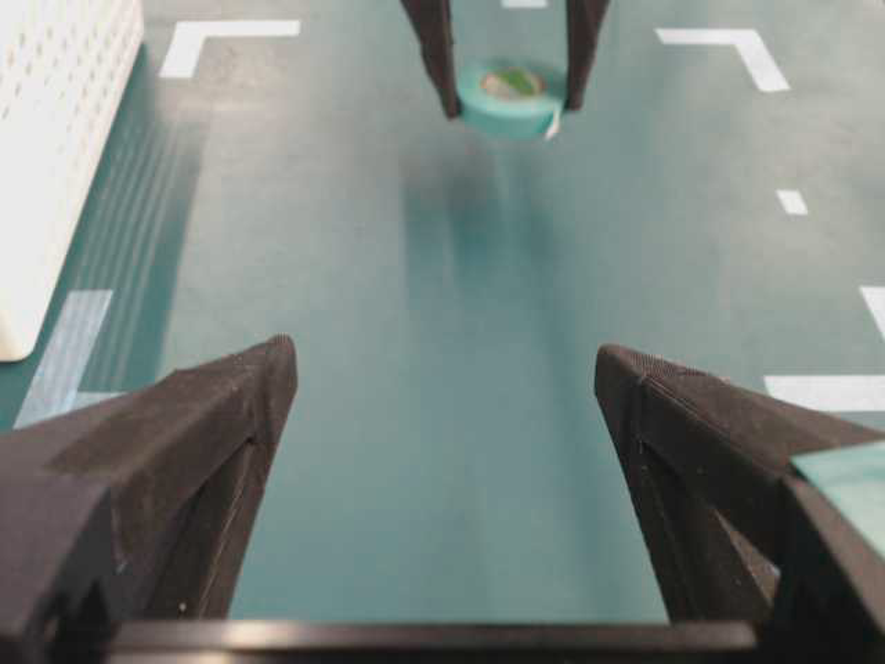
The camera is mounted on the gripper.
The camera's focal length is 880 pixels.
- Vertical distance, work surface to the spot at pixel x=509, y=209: 0.0 cm.
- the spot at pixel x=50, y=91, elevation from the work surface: 6.7 cm.
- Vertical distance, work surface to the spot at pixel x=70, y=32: 7.2 cm.
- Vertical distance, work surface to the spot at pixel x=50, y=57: 7.7 cm.
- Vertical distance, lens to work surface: 26.2 cm.
